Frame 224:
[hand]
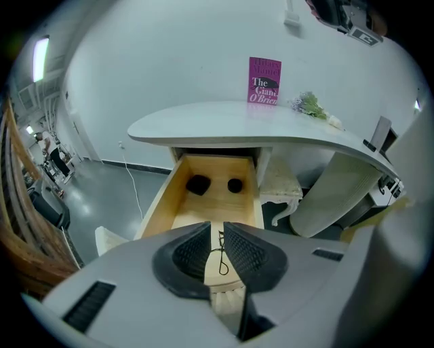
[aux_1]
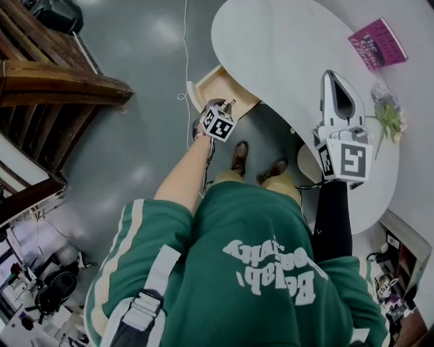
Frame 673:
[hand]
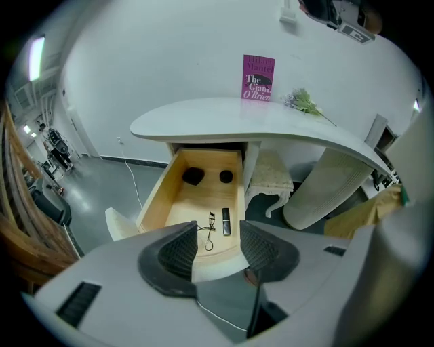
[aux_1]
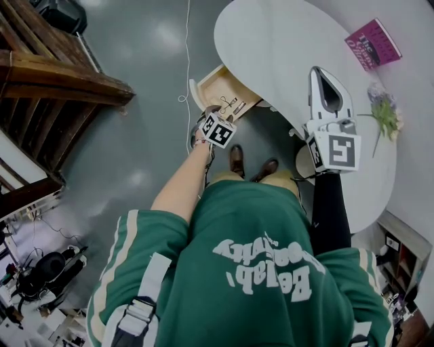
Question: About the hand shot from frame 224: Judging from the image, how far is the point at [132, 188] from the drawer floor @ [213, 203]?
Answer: 123.4 cm.

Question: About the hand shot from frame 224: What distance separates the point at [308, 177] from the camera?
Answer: 75.3 cm.

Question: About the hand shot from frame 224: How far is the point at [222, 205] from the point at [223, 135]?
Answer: 23.1 cm.

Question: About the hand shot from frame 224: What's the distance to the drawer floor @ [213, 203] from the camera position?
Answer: 30.0 cm.

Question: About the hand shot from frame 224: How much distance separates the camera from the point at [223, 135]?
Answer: 10.8 cm.

